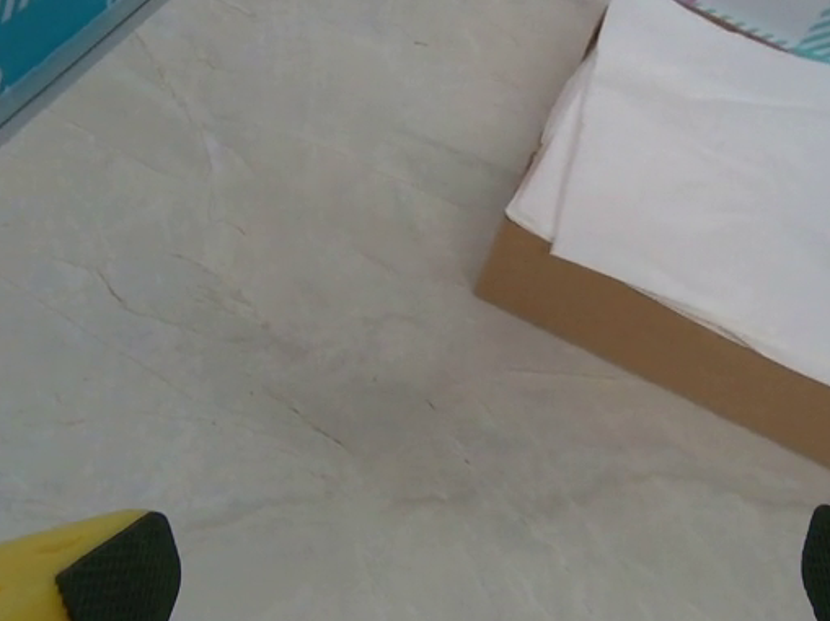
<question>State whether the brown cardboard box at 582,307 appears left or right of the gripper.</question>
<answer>Confirmed: right.</answer>
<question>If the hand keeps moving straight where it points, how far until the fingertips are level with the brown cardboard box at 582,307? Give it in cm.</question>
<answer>Still 17.6 cm.</answer>
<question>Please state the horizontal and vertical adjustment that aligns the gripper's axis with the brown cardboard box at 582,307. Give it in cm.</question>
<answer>Go 4.1 cm to the right and 4.9 cm down.</answer>
